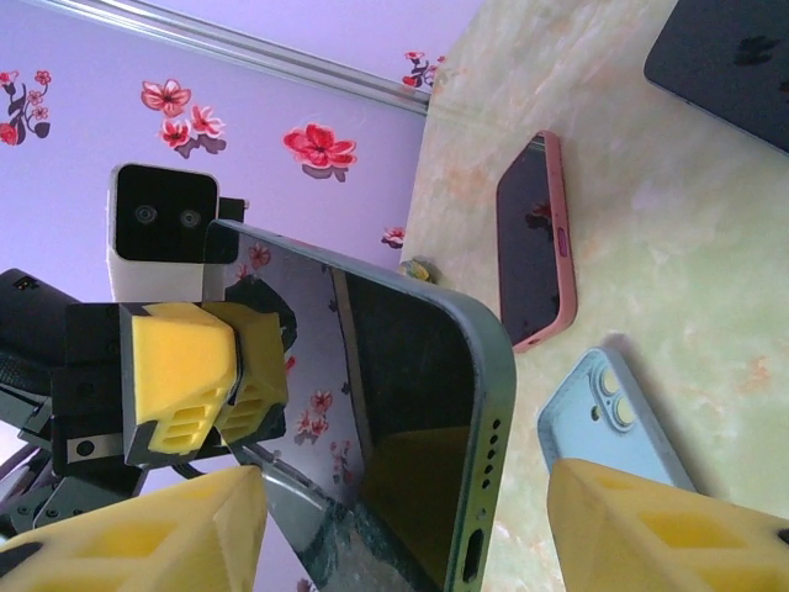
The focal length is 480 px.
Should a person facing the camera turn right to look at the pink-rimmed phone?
no
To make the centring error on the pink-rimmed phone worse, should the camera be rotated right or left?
left
